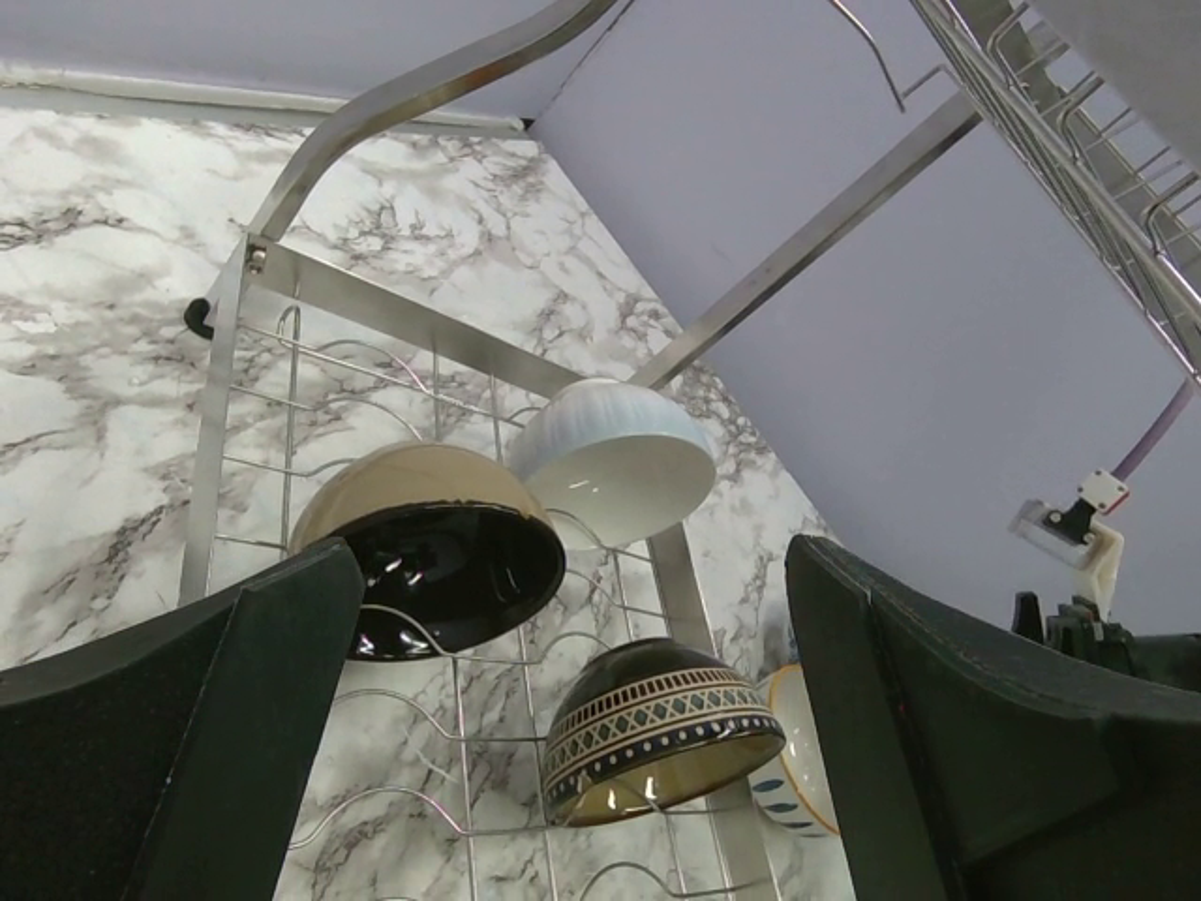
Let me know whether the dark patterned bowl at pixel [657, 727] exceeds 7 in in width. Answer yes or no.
no
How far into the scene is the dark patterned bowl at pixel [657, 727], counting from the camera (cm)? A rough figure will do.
Roughly 29 cm from the viewpoint.
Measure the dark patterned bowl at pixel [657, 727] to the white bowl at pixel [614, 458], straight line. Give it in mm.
I get 137 mm.
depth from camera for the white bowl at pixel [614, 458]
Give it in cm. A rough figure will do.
Looks like 38 cm.
